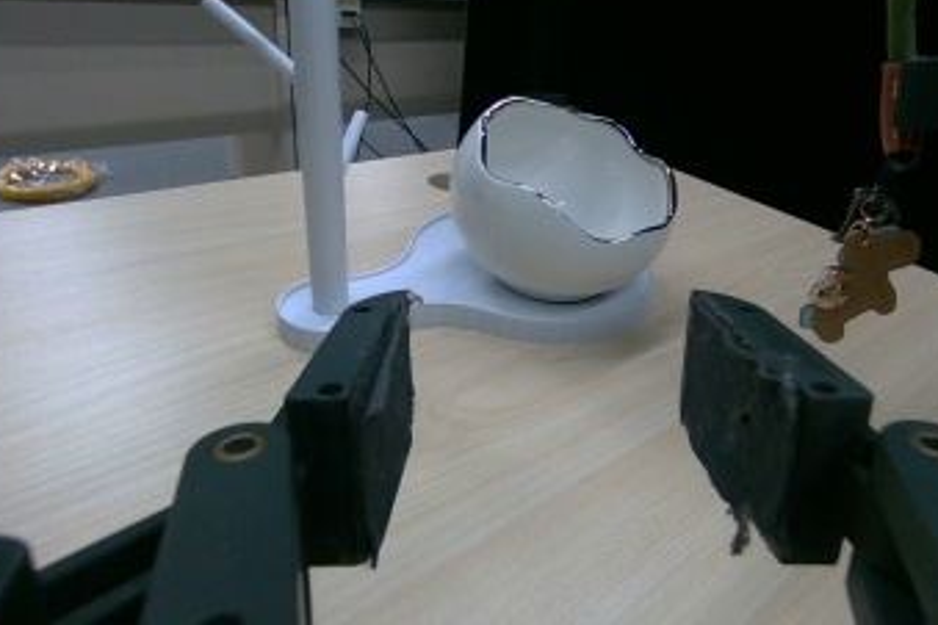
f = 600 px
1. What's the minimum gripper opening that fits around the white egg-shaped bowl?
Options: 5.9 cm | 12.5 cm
12.5 cm
